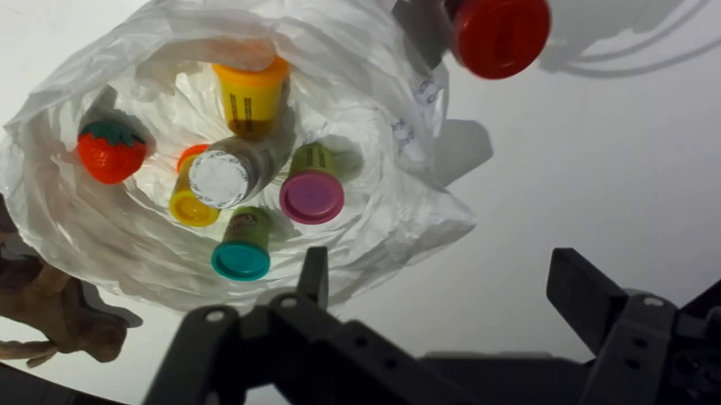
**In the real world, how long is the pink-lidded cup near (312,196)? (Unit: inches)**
2.6 inches

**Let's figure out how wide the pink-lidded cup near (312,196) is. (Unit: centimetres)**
4.4 centimetres

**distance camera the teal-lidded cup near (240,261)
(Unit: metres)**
0.367 metres

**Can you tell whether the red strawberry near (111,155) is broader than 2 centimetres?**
yep

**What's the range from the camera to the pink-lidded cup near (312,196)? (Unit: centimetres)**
32.3 centimetres

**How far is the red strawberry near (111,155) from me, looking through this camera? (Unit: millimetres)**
304 millimetres

